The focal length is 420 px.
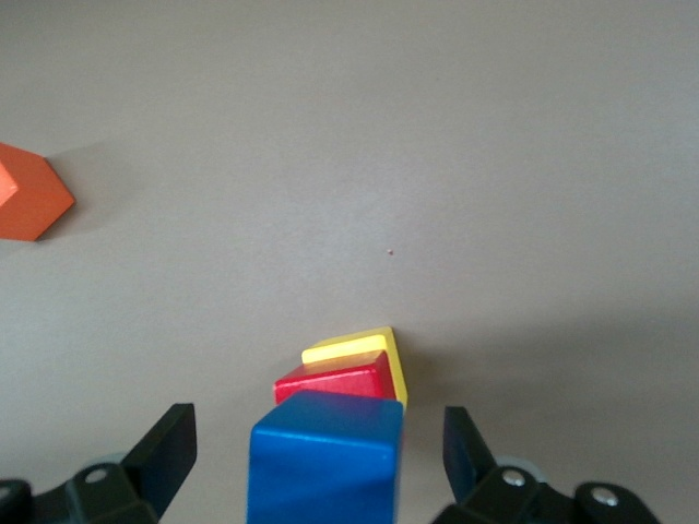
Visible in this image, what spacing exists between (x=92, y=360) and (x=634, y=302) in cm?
37.9

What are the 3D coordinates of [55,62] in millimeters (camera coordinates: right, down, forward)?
(-239, -162, 337)

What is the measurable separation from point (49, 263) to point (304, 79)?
0.803 ft

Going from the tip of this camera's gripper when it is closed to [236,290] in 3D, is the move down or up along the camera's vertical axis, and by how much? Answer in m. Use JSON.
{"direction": "up", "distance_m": 0.040}

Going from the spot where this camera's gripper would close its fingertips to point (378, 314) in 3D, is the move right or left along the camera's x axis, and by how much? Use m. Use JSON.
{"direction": "right", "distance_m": 0.028}

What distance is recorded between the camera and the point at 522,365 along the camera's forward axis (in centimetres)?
26.5

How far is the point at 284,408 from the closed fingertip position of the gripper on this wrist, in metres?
0.016

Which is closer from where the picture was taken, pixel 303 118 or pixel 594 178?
pixel 594 178

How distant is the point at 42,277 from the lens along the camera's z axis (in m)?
0.330

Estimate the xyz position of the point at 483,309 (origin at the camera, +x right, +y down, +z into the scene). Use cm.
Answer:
(8.4, 2.9, 27.1)

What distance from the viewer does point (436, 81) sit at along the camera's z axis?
28.4cm

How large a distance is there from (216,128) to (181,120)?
0.030 m

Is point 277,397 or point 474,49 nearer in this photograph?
point 277,397

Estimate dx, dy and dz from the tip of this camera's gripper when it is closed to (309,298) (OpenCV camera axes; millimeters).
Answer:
(-19, -36, 128)

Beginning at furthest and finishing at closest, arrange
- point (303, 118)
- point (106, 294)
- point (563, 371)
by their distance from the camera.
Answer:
point (106, 294), point (303, 118), point (563, 371)

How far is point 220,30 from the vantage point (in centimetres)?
31.4

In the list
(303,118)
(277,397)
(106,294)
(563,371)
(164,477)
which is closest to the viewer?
(164,477)

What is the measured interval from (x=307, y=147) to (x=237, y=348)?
150 mm

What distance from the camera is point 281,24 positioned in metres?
0.305

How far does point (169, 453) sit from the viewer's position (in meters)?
0.128

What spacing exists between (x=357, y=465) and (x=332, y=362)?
9.4 cm

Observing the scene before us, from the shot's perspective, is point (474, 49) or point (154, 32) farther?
point (154, 32)

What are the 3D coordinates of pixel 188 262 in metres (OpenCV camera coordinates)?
(-0.120, -0.001, 0.309)

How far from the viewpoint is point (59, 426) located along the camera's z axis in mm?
322

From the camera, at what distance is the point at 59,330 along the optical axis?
326mm

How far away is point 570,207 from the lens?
10.43 inches

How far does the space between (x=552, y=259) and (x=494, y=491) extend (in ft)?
0.649
